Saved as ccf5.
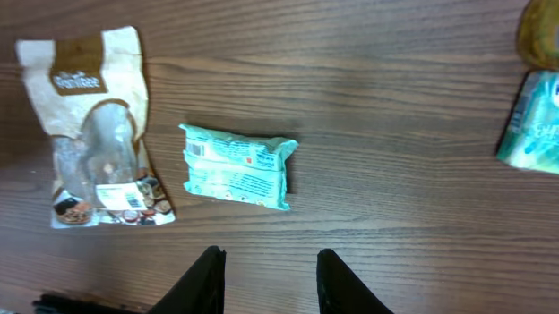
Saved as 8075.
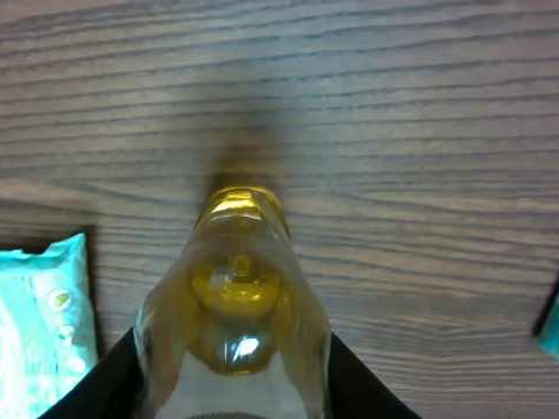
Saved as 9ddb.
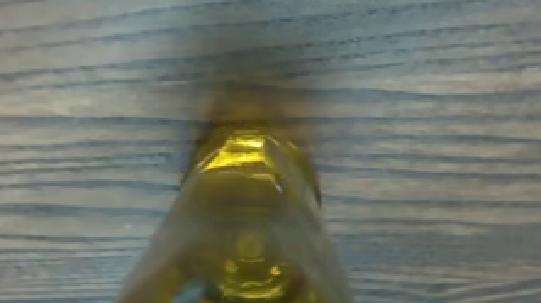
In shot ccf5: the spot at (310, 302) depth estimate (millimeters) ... 359
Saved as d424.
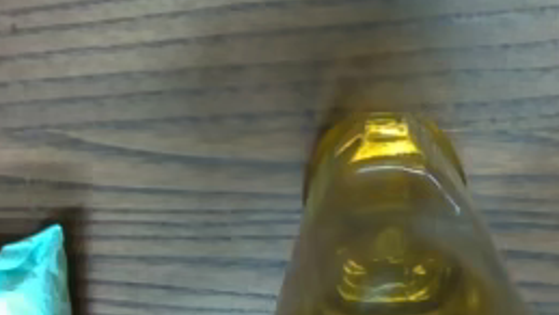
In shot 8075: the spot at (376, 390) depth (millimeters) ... 65
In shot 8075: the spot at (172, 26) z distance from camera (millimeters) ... 173
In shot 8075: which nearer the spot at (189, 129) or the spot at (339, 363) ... spot at (339, 363)
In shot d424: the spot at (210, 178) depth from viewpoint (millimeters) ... 210
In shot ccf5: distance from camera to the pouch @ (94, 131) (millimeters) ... 326
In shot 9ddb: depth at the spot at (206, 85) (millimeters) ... 178
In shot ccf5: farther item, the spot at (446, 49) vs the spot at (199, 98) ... spot at (199, 98)
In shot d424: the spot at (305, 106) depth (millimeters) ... 201
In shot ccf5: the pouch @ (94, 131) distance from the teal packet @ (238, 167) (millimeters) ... 175
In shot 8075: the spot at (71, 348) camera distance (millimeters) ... 180
